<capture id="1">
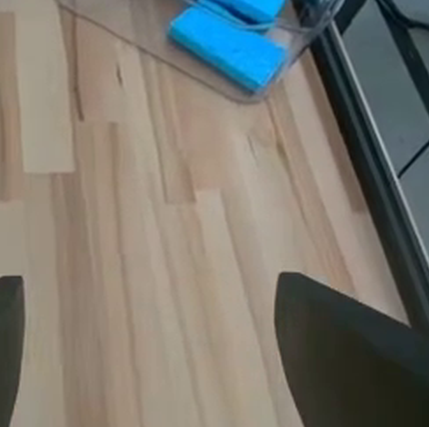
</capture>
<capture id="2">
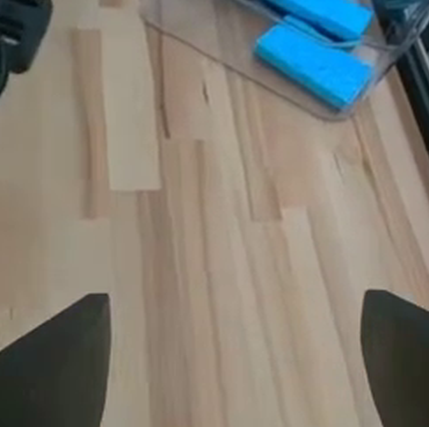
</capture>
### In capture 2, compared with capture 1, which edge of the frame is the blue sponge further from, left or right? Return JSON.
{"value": "left"}

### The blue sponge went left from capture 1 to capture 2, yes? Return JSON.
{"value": "no"}

